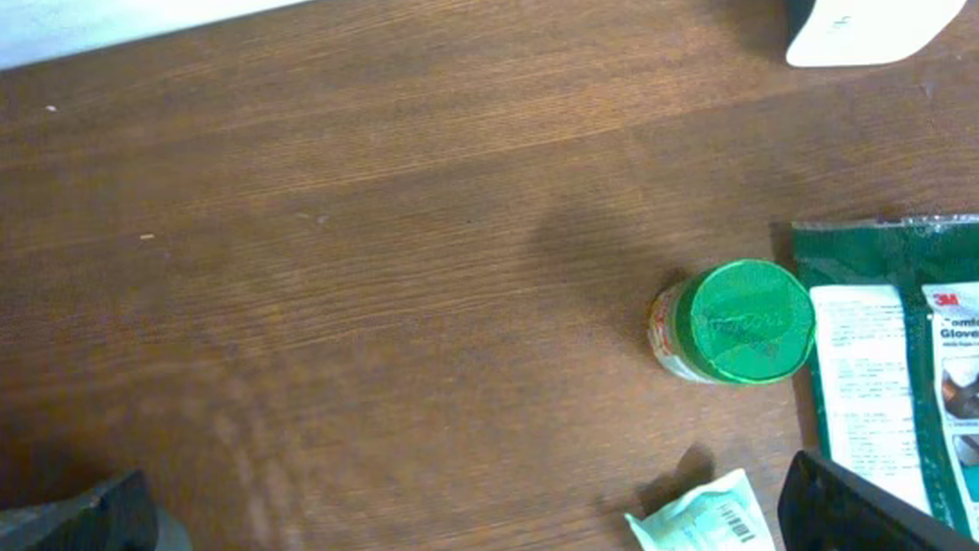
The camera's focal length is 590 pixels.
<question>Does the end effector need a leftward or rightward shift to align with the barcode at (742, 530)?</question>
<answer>Right.</answer>
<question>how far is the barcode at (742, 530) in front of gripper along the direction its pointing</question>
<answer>~17.4cm.</answer>
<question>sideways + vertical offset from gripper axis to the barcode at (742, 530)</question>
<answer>Right by 17.0cm, then down by 20.1cm.</answer>
